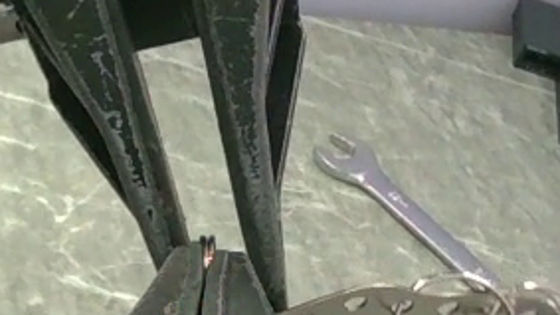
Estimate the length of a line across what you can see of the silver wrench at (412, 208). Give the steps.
Physical size ≈ 13.0 cm
Opposite edges: (332, 147), (480, 260)
Apparent size = √((480 − 332)² + (260 − 147)²) = 186 px
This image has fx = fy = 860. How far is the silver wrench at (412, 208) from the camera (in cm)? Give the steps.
Depth = focal length × physical size ÷ apparent size = 860 × 13.0 ÷ 186 = 60.1 cm
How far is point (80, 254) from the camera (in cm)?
49.9
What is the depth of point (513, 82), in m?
0.757
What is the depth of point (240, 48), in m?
0.152
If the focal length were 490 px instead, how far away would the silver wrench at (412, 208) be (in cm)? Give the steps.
Depth = focal length × physical size ÷ apparent size = 490 × 13.0 ÷ 186 = 34.2 cm
